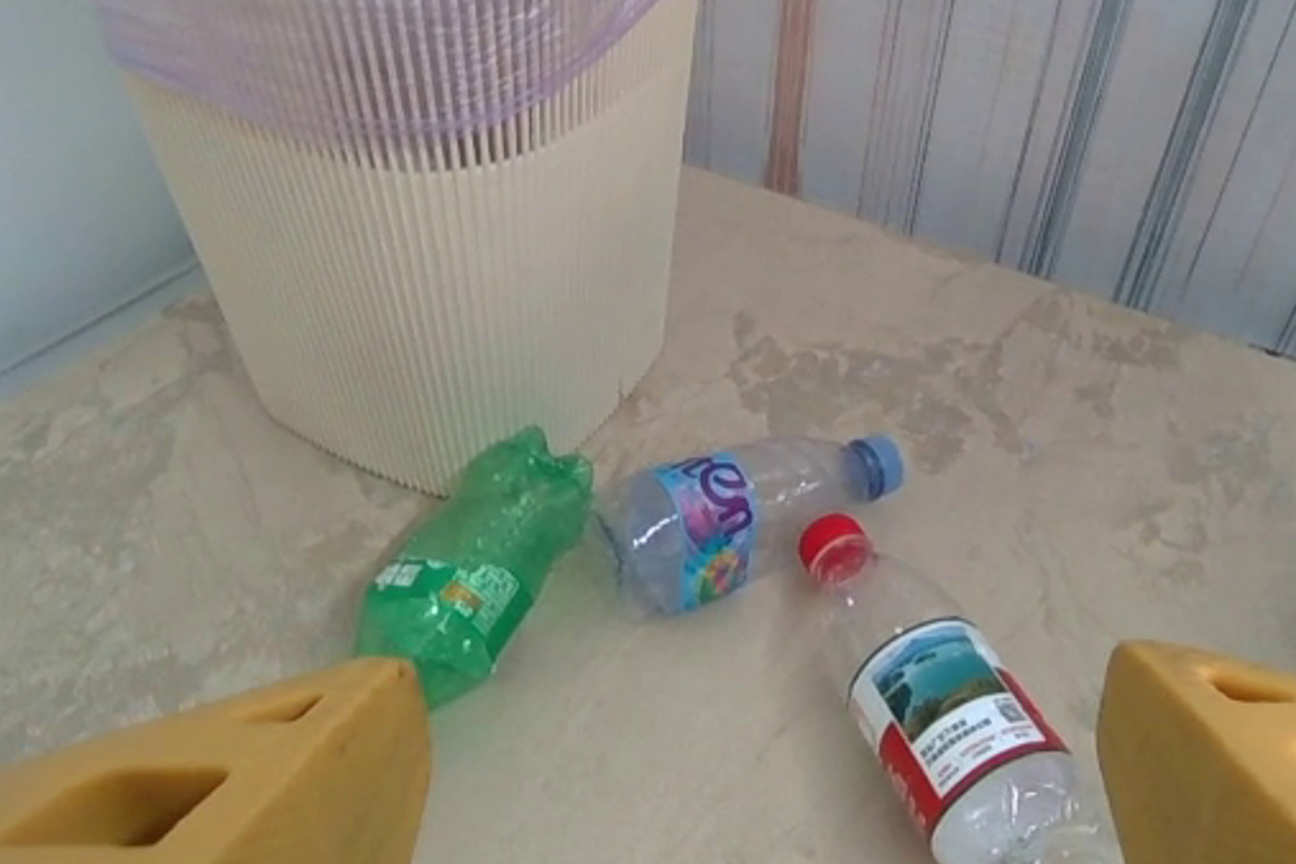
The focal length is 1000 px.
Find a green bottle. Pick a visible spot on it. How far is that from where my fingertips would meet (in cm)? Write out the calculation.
Where the fingertips would meet: pixel (754, 692), depth ≈ 9.4 cm
Green bottle: pixel (458, 591), depth ≈ 40.3 cm
Forward = object depth − fingertip depth = 40.3 − 9.4 = 30.9 cm
Right of the fingertips ≈ -11.7 cm
Down from the fingertips ≈ 7.2 cm
Distance = √(forward² + right² + down²) = √(30.9² + (-11.7)² + 7.2²) = 33.8 cm
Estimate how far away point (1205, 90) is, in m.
0.655
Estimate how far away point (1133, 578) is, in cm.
49.7
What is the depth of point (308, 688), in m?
0.084
